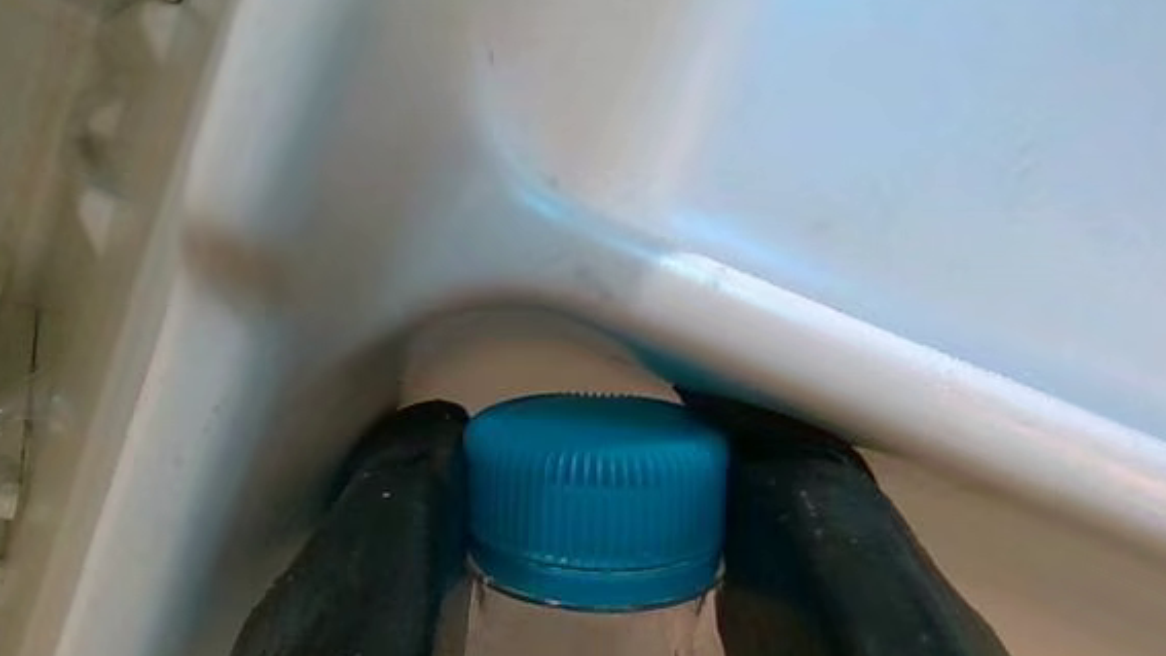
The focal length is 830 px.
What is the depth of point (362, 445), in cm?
8.7
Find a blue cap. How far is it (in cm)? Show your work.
Location: (595, 496)
Endpoints: (469, 495), (723, 509)
Apparent span = √((723 - 469)² + (509 - 495)²) = 254 px
Physical span ≈ 2.6 cm
Depth = focal length · physical span / apparent span = 830 · 2.6 / 254 = 8.5 cm
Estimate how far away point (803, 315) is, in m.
0.065
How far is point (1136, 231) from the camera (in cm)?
9.4
